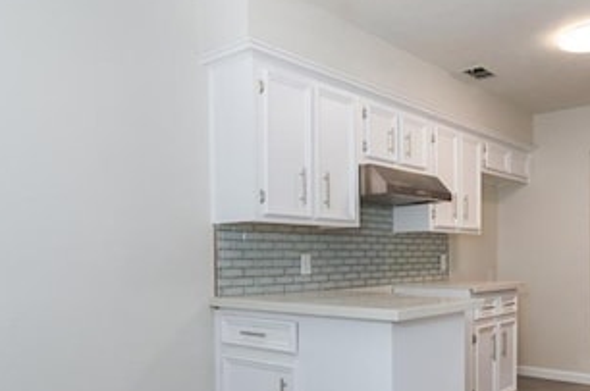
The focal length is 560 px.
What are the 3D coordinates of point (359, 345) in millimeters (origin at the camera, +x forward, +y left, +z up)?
(2290, -276, -636)

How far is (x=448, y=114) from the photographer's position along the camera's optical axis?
4237 mm

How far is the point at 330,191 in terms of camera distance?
319 centimetres

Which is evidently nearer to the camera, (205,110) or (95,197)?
(95,197)

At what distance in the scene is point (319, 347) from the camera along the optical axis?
244cm

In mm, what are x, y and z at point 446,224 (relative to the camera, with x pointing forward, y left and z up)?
(4196, -1160, -227)

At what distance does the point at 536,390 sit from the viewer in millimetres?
4583

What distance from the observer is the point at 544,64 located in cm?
402

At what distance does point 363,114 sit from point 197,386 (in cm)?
185

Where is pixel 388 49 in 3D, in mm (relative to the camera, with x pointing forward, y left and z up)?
(3709, -612, 913)

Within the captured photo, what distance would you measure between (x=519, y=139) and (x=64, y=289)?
4144 mm

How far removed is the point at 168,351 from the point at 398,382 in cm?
119

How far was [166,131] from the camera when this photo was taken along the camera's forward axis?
2909mm

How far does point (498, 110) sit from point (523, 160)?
698mm

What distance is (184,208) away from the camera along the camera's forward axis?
115 inches

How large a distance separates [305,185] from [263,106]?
1.51 feet

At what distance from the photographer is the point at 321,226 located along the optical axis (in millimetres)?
3191

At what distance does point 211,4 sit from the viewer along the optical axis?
310cm

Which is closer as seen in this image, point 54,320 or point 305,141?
point 54,320

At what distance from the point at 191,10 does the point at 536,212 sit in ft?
12.3

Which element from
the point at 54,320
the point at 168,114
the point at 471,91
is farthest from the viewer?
the point at 471,91

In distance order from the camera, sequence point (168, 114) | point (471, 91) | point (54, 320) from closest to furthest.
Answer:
point (54, 320) < point (168, 114) < point (471, 91)

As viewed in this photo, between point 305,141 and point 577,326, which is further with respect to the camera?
point 577,326
